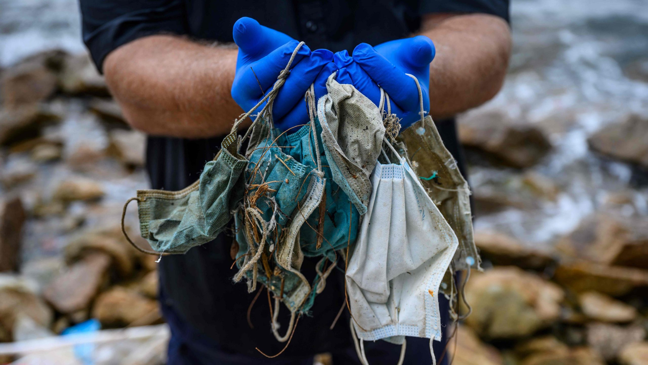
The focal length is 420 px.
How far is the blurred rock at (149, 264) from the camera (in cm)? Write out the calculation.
Endpoints: (148, 254), (148, 272)
Physical span ≈ 14.7 cm
Apparent span = 272 − 254 = 18 px
Distance = focal length × physical span ÷ apparent span = 420 × 14.7 ÷ 18 = 343.0 cm
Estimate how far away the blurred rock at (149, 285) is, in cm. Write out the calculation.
Endpoints: (152, 270), (152, 298)
Physical span ≈ 21.2 cm
Apparent span = 298 − 270 = 28 px
Distance = focal length × physical span ÷ apparent span = 420 × 21.2 ÷ 28 = 318.0 cm
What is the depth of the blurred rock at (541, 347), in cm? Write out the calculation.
Endpoints: (514, 352), (566, 345)
Physical span ≈ 35.5 cm
Apparent span = √((566 − 514)² + (352 − 345)²) = 52 px
Distance = focal length × physical span ÷ apparent span = 420 × 35.5 ÷ 52 = 286.7 cm
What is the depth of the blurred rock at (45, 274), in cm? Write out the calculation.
Endpoints: (33, 280), (59, 256)
Physical span ≈ 29.5 cm
Apparent span = √((59 − 33)² + (280 − 256)²) = 35 px
Distance = focal length × physical span ÷ apparent span = 420 × 29.5 ÷ 35 = 354.0 cm
